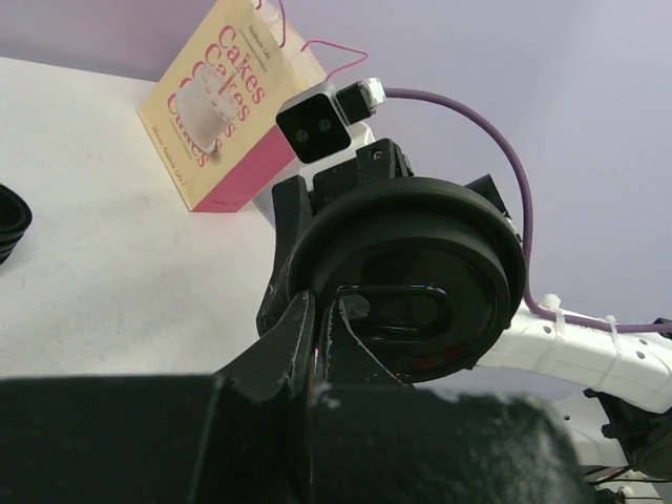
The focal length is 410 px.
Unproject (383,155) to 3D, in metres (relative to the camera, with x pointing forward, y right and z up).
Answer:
(0.235, 0.028, 0.057)

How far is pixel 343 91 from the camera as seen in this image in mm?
270

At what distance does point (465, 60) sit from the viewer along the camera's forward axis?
657 mm

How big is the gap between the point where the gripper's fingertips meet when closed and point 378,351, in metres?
0.031

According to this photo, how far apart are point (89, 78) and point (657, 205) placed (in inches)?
35.24

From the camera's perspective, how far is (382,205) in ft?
0.441

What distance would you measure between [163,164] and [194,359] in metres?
0.336

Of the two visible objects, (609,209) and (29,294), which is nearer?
(29,294)

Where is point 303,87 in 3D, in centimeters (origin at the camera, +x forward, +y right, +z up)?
(53.8, -3.9, 22.1)

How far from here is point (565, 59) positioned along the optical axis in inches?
23.81

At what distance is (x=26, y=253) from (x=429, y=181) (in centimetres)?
45.7

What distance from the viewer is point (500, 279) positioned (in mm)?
138

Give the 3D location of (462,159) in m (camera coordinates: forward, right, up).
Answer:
(0.696, 0.217, 0.165)

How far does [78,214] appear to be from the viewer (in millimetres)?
497

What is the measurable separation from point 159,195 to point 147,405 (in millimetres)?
647

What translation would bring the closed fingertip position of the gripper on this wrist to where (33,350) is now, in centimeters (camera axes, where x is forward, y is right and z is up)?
(23.1, -27.5, -7.0)

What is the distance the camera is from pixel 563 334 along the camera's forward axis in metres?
0.344

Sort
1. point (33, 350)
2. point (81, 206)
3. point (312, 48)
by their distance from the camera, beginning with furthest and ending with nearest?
point (312, 48)
point (81, 206)
point (33, 350)

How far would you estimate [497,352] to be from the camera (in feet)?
1.124

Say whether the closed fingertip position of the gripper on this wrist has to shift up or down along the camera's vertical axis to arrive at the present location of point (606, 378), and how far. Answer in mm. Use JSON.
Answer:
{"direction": "down", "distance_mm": 88}

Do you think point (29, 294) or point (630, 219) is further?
point (630, 219)

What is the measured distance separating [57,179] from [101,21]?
281 millimetres

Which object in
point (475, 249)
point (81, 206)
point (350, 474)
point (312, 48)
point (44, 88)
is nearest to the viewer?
point (350, 474)

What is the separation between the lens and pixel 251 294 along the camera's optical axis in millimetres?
649

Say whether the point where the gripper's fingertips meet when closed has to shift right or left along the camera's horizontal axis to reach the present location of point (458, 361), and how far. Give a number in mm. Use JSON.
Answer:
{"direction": "right", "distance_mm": 55}

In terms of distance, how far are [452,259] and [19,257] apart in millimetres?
459
